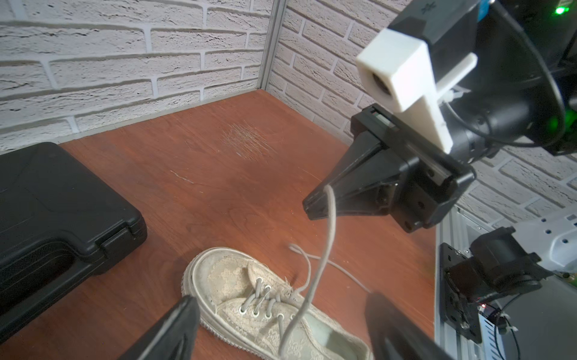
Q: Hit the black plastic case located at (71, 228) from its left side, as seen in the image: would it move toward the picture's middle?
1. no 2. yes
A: 2
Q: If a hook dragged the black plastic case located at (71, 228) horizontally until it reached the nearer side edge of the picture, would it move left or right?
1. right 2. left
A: 2
